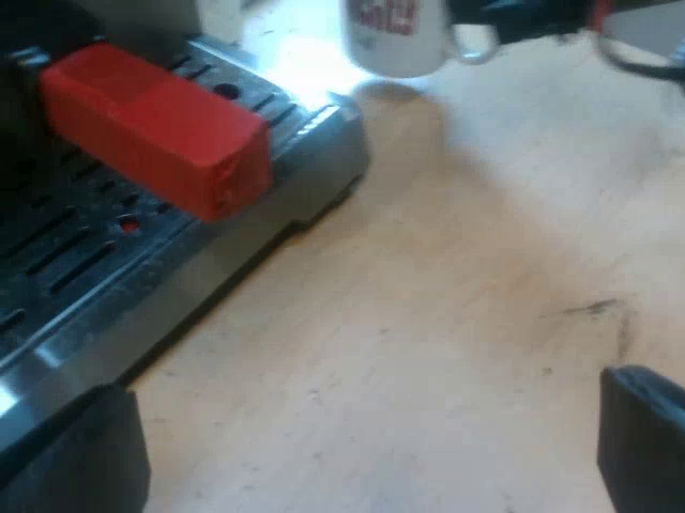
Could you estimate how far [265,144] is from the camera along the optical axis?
0.448 feet

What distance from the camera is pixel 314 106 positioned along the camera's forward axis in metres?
0.37

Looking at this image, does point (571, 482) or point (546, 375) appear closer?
point (571, 482)

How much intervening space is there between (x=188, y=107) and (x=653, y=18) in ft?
1.77

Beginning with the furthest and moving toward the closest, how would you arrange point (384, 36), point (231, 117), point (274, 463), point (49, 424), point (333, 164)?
1. point (384, 36)
2. point (333, 164)
3. point (274, 463)
4. point (231, 117)
5. point (49, 424)

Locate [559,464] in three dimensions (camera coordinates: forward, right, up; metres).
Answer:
(0.298, 0.095, -0.087)

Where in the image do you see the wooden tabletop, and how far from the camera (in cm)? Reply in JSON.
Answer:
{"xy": [482, 278], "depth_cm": 37.1}

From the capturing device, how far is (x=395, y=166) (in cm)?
43.4

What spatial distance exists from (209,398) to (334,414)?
0.06 meters

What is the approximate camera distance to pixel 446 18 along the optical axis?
17.57 inches

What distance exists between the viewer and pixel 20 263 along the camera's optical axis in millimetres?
283

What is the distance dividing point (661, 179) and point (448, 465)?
270 mm

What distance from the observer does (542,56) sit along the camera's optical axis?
0.54 metres

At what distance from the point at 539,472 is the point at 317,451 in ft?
0.33

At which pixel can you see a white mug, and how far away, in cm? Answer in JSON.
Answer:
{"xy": [396, 36], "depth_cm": 45.7}

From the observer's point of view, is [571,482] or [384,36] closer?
[571,482]

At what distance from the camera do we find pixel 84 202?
31.1 centimetres

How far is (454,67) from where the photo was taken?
520mm

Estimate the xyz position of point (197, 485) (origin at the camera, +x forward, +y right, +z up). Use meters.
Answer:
(0.280, -0.066, -0.092)
